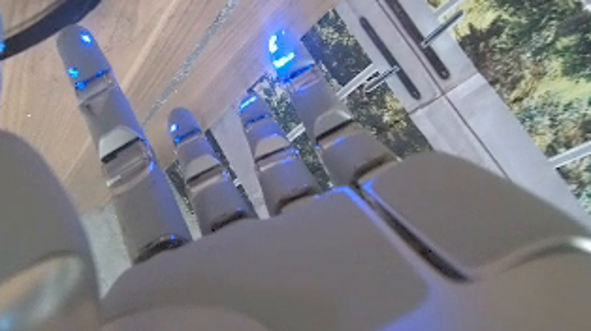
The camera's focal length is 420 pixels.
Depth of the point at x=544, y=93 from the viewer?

49.6 centimeters

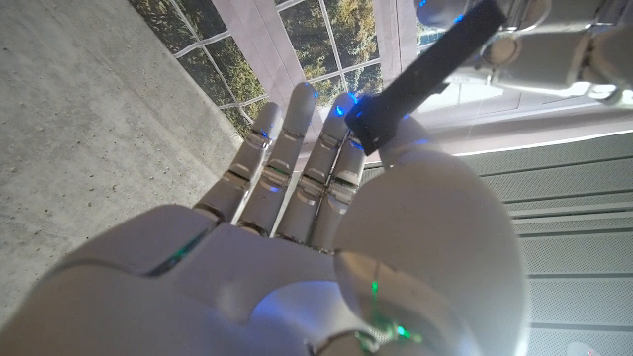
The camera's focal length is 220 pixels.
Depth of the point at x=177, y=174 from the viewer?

67.6 centimeters

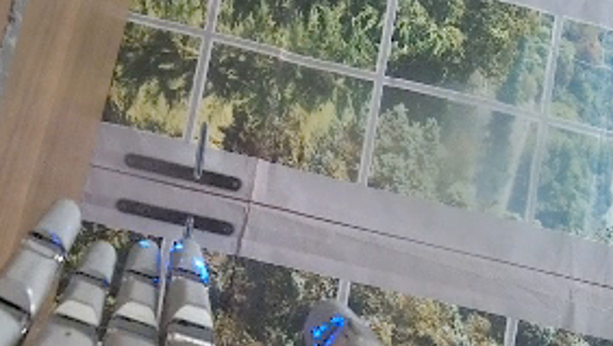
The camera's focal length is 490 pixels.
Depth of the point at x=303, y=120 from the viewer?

55.7 centimeters

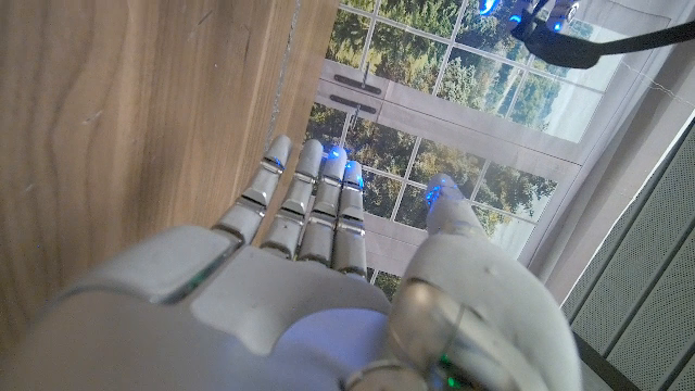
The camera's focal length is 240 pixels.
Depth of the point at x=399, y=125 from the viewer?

63.6 centimeters

